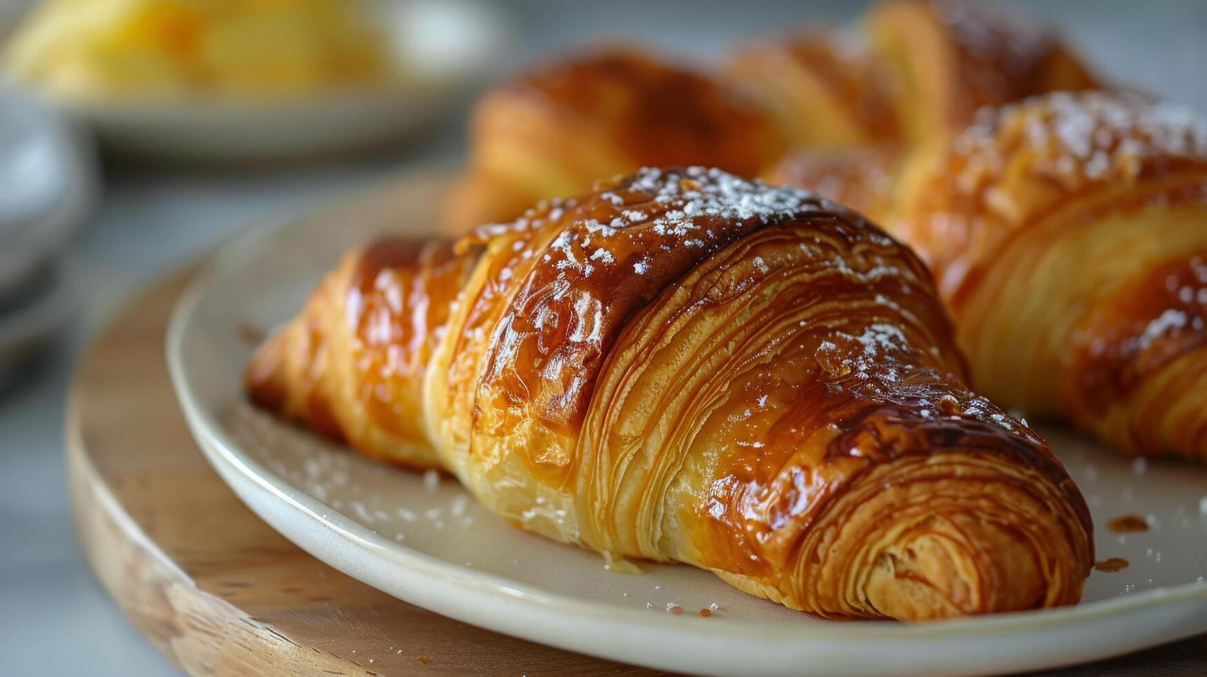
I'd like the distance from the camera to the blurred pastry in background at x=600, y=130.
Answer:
Roughly 45.0 cm
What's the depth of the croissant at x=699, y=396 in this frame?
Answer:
Roughly 28.3 cm
